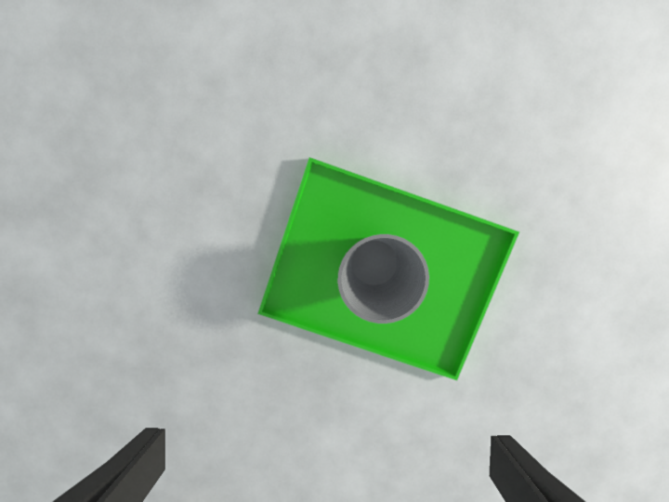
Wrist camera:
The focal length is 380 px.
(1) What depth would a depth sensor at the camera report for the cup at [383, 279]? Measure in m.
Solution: Roughly 0.395 m.
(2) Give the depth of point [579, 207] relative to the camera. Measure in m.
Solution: Roughly 0.390 m.
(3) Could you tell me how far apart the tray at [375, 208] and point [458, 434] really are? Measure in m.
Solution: Roughly 0.268 m.
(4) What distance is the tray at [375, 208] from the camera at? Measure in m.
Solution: Roughly 0.388 m.
